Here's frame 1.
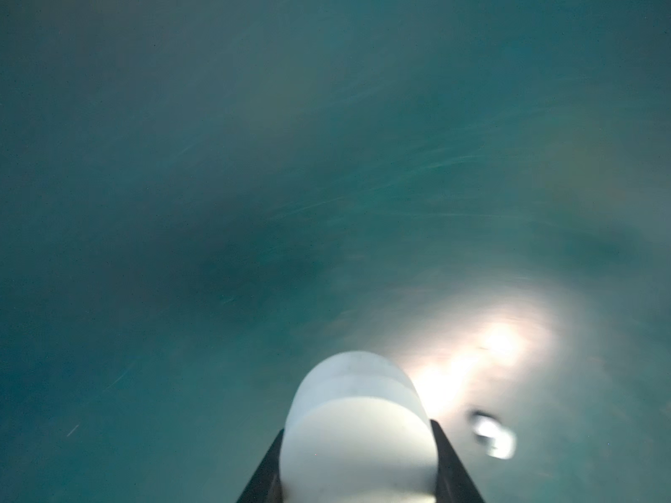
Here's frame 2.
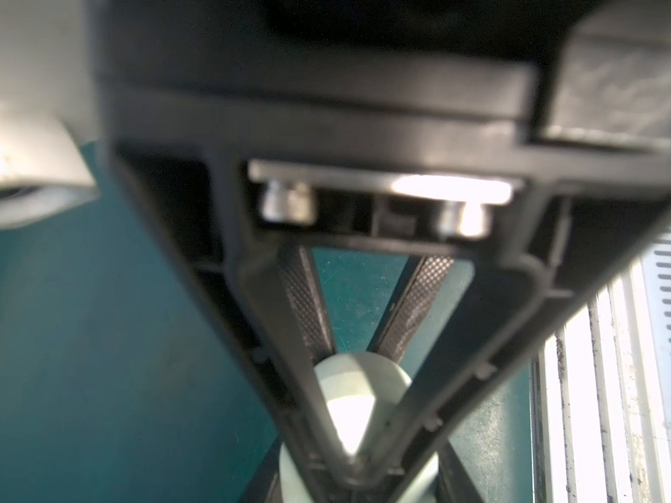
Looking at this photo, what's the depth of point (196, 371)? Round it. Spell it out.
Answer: Twenty-seven centimetres.
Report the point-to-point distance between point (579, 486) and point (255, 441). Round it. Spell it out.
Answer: Twenty-seven centimetres.
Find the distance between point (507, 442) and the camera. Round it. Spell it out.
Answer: Twenty-two centimetres.
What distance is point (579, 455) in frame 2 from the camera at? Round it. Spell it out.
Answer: Twenty-one centimetres.
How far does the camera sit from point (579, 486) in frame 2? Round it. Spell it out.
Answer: Twenty centimetres.
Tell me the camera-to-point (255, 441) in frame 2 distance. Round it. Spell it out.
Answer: Twenty-four centimetres.
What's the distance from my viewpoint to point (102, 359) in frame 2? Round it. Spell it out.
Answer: Twenty-nine centimetres.
